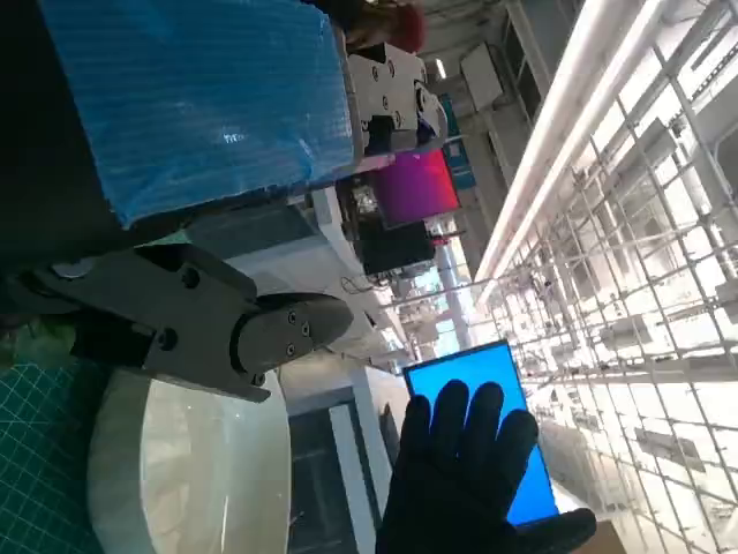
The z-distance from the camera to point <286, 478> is 45.0 cm.
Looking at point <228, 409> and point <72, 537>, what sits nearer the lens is point <72, 537>.
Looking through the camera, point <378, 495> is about 123.3 cm away.
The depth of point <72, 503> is 24.4 cm.
